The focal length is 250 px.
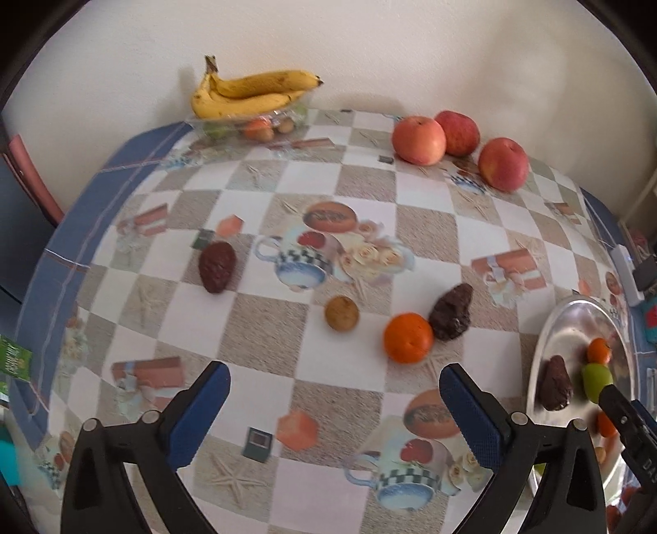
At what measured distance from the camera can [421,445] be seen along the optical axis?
0.506 feet

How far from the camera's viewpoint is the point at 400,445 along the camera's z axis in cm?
15.5

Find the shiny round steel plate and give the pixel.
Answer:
(575, 316)

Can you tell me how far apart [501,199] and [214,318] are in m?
0.367

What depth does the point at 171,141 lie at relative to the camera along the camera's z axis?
360mm

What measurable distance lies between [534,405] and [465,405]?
167mm

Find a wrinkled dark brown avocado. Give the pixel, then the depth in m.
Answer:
(450, 311), 0.169 m

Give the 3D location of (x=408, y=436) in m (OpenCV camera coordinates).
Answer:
(0.056, 0.109, 0.159)

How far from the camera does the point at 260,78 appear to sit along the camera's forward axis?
0.264 metres

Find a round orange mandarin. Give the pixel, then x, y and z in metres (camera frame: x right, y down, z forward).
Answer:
(407,337), at (0.051, 0.033, 0.165)

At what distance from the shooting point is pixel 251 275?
0.720 ft

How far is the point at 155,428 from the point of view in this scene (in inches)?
2.23

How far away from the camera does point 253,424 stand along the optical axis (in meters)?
0.161

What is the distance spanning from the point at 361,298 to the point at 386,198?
12.0 cm

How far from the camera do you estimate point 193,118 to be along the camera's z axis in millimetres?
287

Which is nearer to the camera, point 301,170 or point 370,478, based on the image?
point 370,478

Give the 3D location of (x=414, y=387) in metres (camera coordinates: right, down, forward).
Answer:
(0.062, 0.075, 0.176)

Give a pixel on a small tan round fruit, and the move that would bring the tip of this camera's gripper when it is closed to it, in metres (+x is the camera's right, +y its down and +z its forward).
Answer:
(341, 314), offset (0.007, -0.017, 0.050)

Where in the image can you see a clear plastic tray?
(230, 125)

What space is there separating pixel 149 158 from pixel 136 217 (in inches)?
7.52

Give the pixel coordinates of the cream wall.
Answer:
[410,49]

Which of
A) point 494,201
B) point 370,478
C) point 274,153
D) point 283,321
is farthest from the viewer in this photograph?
point 274,153

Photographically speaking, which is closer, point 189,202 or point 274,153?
point 189,202
